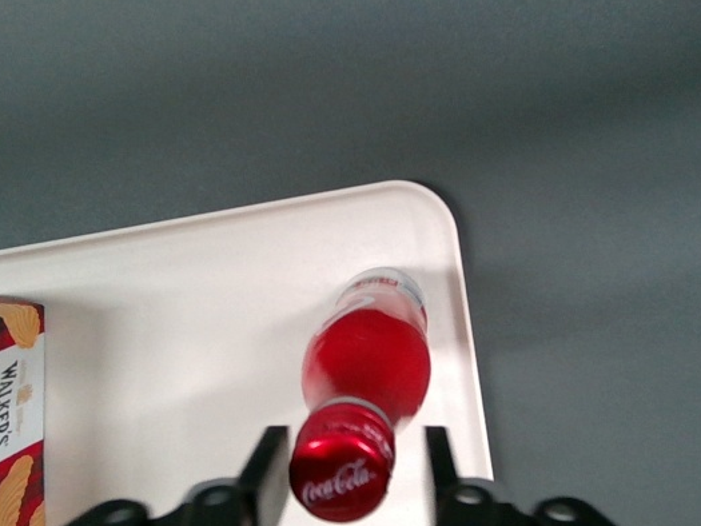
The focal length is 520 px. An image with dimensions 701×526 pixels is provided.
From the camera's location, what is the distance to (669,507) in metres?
0.306

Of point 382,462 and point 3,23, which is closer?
point 382,462

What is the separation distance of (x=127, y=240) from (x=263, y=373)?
0.115m

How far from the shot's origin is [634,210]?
0.289 m

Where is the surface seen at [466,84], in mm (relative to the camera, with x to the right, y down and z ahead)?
(66, -102, 291)

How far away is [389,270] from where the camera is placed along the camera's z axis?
299 mm

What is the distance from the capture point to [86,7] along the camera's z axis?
307 millimetres

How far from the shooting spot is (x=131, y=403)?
12.97 inches

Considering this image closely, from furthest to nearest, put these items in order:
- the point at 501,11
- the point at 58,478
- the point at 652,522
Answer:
the point at 58,478
the point at 652,522
the point at 501,11

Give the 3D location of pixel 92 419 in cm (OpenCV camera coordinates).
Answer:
(-16.4, 10.0, 33.3)

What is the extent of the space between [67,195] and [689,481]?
0.421m

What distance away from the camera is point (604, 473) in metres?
0.307

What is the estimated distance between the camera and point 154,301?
12.65 inches

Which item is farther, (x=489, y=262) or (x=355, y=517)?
(x=489, y=262)

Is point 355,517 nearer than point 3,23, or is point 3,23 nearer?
point 355,517

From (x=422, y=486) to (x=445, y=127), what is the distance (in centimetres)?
22.0

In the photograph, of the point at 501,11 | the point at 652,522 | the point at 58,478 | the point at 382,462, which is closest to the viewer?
the point at 382,462

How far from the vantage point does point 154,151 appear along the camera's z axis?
1.025 feet

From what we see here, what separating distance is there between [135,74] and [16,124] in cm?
7.9

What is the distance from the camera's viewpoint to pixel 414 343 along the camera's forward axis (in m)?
0.193

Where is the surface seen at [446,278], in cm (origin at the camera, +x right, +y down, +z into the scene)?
(5.7, 0.9, 30.1)

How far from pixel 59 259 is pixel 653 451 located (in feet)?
1.264

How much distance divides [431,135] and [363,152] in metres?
0.040
